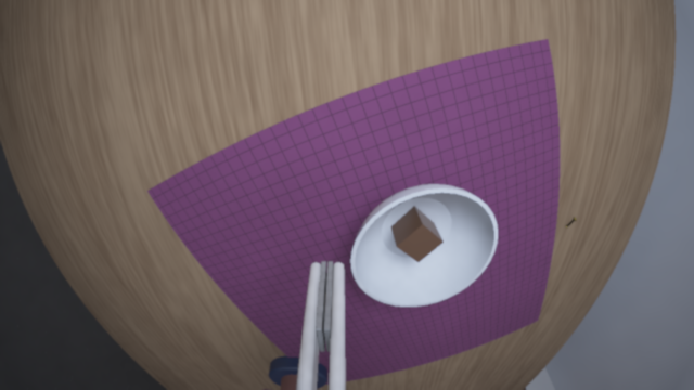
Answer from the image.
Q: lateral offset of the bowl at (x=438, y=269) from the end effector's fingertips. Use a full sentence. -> The lateral move that lines the hand up with the bowl at (x=438, y=269) is 9.6 cm right.
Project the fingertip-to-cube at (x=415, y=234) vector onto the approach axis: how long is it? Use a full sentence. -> In the pointing direction, the distance still to close between the jaws and the cube at (x=415, y=234) is 6.2 cm.
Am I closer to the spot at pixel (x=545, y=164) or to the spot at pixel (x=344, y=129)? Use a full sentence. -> In the comparison of the spot at pixel (x=545, y=164) and the spot at pixel (x=344, y=129), the gripper's nearest is the spot at pixel (x=344, y=129).
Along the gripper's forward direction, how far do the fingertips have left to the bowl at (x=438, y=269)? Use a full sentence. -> In the pointing direction, the distance still to close between the jaws and the bowl at (x=438, y=269) is 7.9 cm.
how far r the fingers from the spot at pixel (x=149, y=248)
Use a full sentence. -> Distance from the claw tips to the spot at pixel (x=149, y=248) is estimated at 23.8 cm.
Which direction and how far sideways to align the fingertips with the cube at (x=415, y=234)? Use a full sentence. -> The side offset from the fingertips to the cube at (x=415, y=234) works out to 6.2 cm right.
